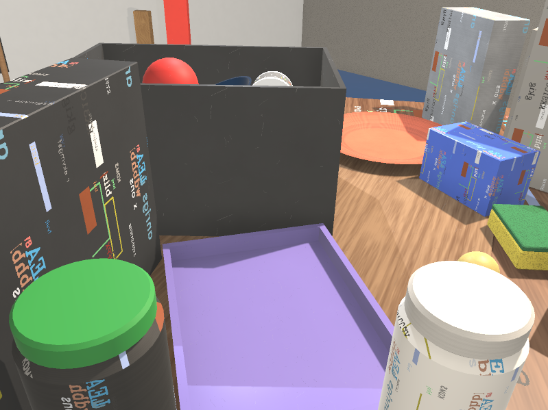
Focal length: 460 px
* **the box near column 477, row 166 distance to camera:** 56.3 cm
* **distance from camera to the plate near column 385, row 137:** 78.9 cm
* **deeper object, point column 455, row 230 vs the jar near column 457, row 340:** Point column 455, row 230
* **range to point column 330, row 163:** 47.6 cm
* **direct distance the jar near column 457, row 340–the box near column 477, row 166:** 41.3 cm
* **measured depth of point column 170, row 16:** 267.9 cm
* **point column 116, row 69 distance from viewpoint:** 35.9 cm
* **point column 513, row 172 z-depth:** 55.3 cm
